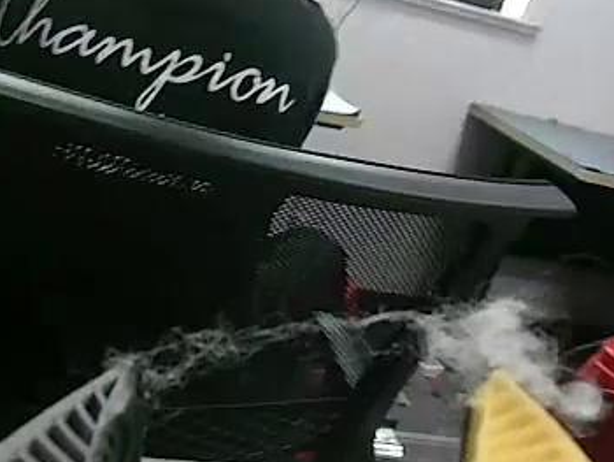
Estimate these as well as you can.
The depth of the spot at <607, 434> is 74.1 in.
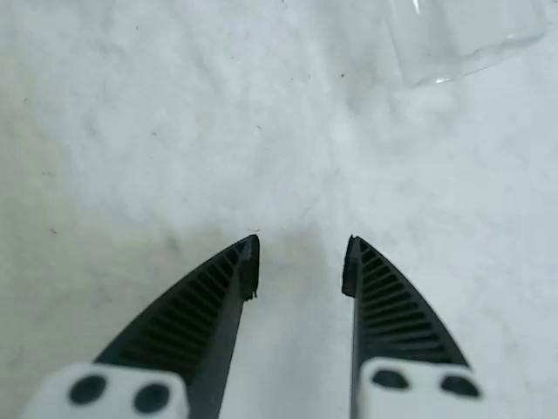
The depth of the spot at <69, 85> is 5.5 in.
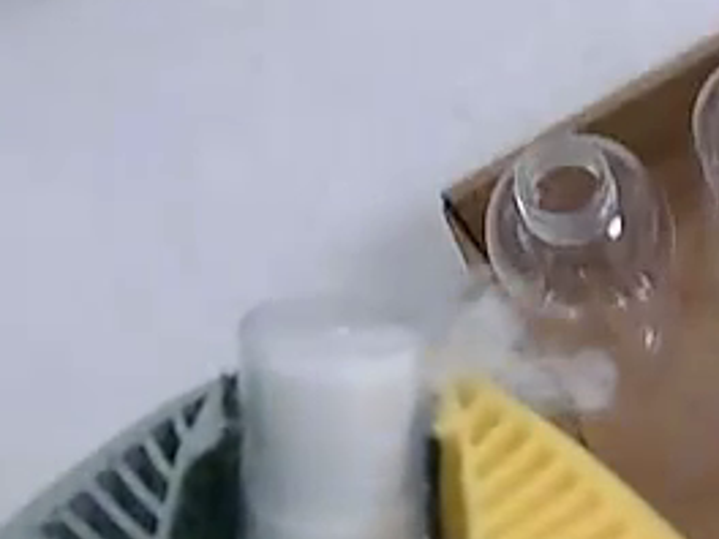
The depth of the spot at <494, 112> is 15.1 in.
